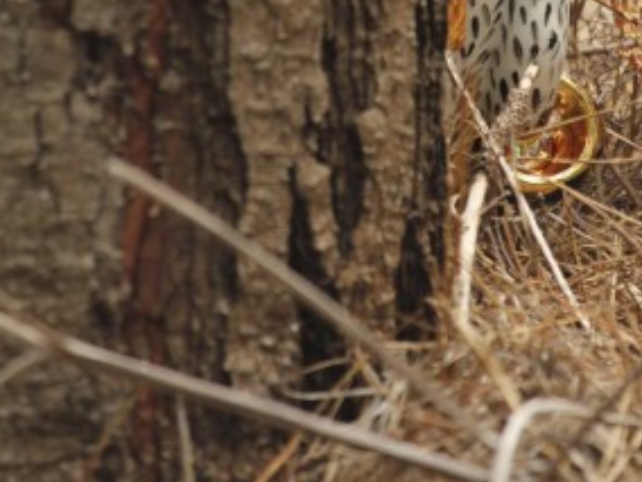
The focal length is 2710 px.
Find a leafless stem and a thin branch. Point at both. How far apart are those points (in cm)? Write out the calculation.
Leafless stem: pixel (516, 193), depth ~ 102.7 cm
Thin branch: pixel (297, 288), depth ~ 77.1 cm
Offset across the image ~ 7.6 cm
Depth offset = 102.7 - 77.1 = 25.6 cm
Distance = sqrt(offset across the image**2 + depth offset**2) = sqrt(7.6**2 + 25.6**2) = 26.7 cm
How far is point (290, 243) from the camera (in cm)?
86.4
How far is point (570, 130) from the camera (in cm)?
120.2
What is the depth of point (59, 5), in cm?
83.1
